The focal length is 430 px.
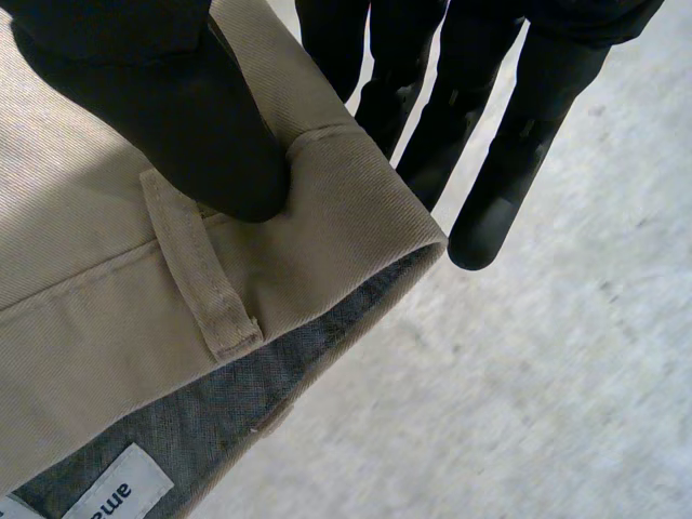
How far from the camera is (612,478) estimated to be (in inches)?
24.38

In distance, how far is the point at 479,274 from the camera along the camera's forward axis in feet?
2.259

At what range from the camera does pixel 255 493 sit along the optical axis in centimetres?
62.2

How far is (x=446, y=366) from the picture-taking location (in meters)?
0.657

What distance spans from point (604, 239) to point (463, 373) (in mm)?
328

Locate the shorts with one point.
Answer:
[98,249]

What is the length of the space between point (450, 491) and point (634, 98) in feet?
2.423

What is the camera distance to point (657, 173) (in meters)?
0.726

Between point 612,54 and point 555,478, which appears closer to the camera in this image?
point 555,478

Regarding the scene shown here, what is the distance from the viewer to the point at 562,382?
65.0 cm

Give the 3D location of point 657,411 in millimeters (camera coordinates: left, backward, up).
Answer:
(-479, -639, -236)

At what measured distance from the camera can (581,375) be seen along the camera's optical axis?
2.138 feet

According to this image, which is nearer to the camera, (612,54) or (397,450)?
(397,450)

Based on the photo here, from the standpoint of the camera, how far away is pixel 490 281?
2.248ft

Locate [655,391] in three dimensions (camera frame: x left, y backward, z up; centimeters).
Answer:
(-48.0, -64.6, -20.8)

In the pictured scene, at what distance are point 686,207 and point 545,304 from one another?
30.4 centimetres

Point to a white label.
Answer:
[120,492]

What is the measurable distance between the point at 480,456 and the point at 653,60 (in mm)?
764
